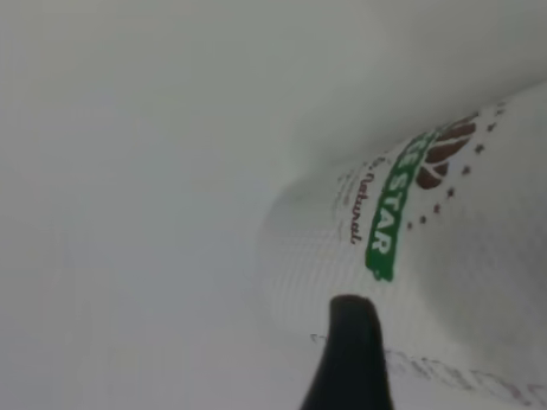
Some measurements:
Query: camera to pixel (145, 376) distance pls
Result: 38.3 centimeters.
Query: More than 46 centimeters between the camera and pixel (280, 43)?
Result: No.
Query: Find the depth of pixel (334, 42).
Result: 25.2 centimeters.
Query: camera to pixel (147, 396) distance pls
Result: 38.8 centimeters.
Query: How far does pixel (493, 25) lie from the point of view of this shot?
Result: 21.7 centimeters.
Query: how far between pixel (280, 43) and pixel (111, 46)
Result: 9.5 centimeters.
